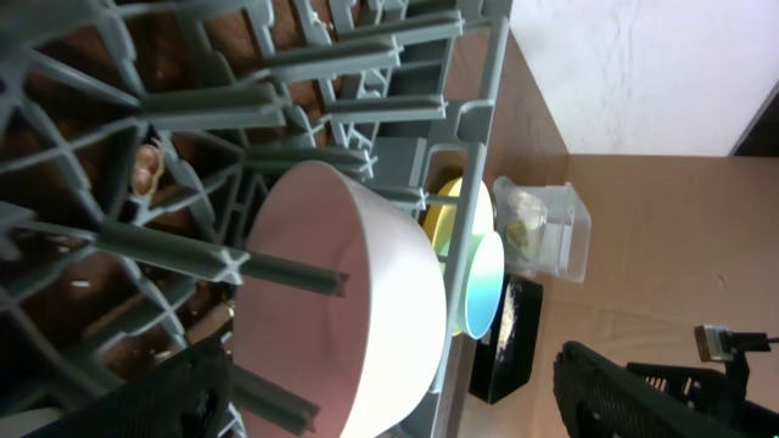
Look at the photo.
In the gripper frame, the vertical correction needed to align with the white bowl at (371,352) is 22 mm down.
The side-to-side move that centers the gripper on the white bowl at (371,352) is 6 mm to the left.
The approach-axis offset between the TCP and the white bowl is 25 mm.
